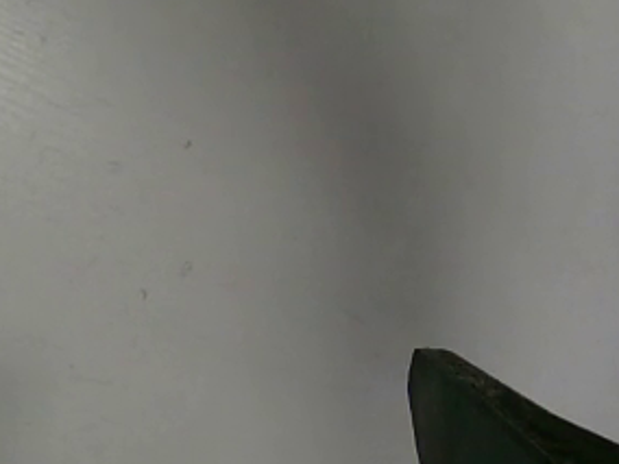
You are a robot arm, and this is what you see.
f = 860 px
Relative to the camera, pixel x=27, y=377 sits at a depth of 10.6 in.
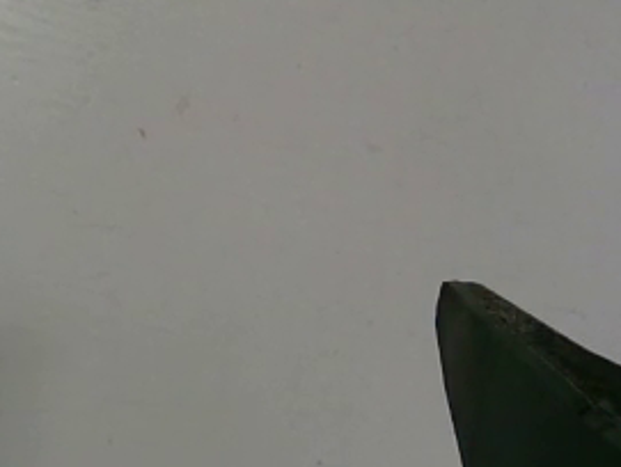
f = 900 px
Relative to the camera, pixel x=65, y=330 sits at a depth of 11.7 in.
